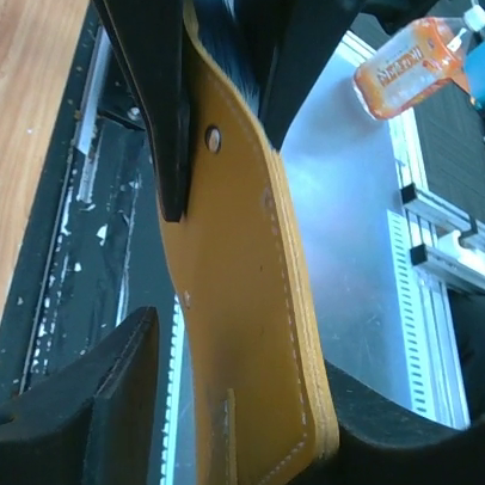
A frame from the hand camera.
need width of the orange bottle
roughly 4.0 inches
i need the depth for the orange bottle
roughly 29.9 inches
